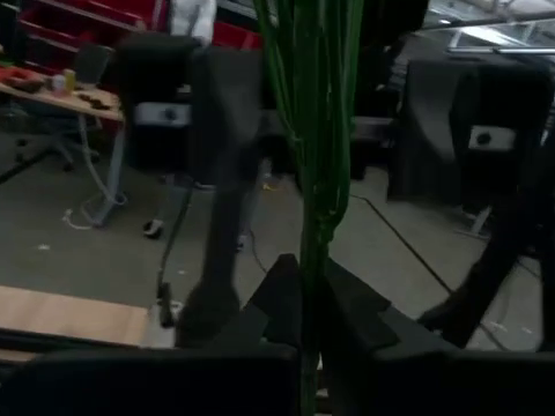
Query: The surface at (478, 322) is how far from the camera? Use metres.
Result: Its depth is about 0.533 m.
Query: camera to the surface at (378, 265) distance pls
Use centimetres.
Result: Roughly 333.6 cm.
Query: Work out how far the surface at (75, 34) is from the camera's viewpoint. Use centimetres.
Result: It's 361.7 cm away.
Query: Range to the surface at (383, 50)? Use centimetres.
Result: That's 18.0 cm.
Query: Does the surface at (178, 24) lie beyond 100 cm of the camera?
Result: yes
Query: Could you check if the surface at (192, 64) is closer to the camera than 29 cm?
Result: yes
